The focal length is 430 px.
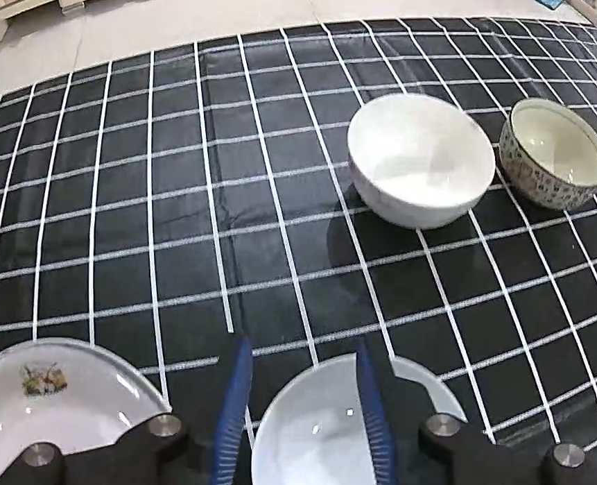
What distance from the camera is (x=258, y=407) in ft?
0.842

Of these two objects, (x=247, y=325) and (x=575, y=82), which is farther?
(x=575, y=82)

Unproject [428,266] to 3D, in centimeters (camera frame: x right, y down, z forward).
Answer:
(9.8, 1.8, 30.9)

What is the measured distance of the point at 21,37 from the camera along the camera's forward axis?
1212 mm

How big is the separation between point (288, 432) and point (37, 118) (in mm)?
401

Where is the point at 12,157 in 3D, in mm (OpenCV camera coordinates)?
(-291, -84, 355)

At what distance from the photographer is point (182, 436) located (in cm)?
7.5

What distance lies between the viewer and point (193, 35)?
46.03 inches

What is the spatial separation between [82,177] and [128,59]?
176mm

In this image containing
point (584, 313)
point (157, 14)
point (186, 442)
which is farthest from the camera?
point (157, 14)

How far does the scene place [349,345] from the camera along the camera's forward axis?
278 millimetres

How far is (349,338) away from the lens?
28.1 centimetres

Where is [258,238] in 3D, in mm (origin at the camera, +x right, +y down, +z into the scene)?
(-30, -3, 317)

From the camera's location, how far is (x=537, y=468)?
0.066m

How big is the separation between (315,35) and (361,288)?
1.023 ft

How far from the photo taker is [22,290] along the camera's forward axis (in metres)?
0.288

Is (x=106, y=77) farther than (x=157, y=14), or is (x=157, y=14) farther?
(x=157, y=14)

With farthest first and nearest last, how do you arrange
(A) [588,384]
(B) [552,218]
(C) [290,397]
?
(B) [552,218]
(A) [588,384]
(C) [290,397]

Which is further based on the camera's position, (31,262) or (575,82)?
(575,82)

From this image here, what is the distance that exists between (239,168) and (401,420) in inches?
11.52

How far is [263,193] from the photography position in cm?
33.8

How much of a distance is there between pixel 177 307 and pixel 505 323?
0.784ft

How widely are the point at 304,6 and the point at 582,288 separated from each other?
1287mm
